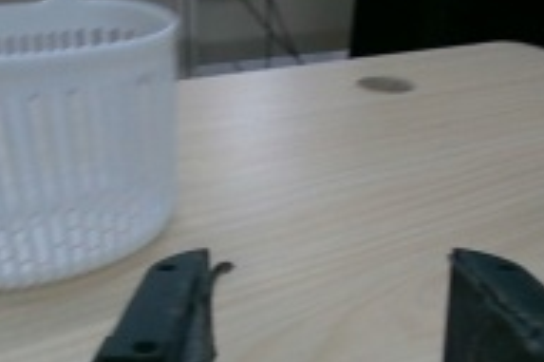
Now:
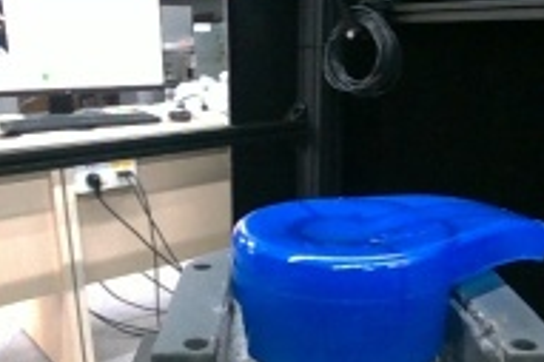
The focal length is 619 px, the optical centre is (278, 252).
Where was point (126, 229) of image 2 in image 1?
[246, 10]
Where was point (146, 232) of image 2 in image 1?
[266, 17]
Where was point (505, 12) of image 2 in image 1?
out of view
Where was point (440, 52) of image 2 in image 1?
out of view
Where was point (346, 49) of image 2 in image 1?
out of view
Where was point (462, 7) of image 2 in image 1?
out of view
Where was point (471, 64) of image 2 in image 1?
out of view
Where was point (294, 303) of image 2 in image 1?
moved
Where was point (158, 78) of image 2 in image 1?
out of view
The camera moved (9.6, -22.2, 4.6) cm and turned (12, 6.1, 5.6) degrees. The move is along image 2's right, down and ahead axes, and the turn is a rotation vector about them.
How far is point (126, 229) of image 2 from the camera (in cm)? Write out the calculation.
Match in image 1: (246, 10)
Lens distortion: small
Corrected for the turn = (246, 10) rotated by (-12, -6.1, -5.6) degrees = (166, 155)
Shift in y = 155 - 229 = -74 px
Pixels from centre = 155 - 252 = -97 px
Depth = (focal length · move down - pixels from centre · move ahead) / shift = (619 · (-22.2) - (-97) · 4.6) / (-74) = (-13741.8 - (-446.2)) / (-74) = -13295.6 / (-74) = 179.7 cm
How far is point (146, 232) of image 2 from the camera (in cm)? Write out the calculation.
Match in image 1: (266, 17)
Lens distortion: small
Corrected for the turn = (266, 17) rotated by (-12, -6.1, -5.6) degrees = (186, 160)
Shift in y = 160 - 232 = -72 px
Pixels from centre = 160 - 252 = -92 px
Depth = (focal length · move down - pixels from centre · move ahead) / shift = (619 · (-22.2) - (-92) · 4.6) / (-72) = (-13741.8 - (-423.2)) / (-72) = -13318.6 / (-72) = 185.0 cm
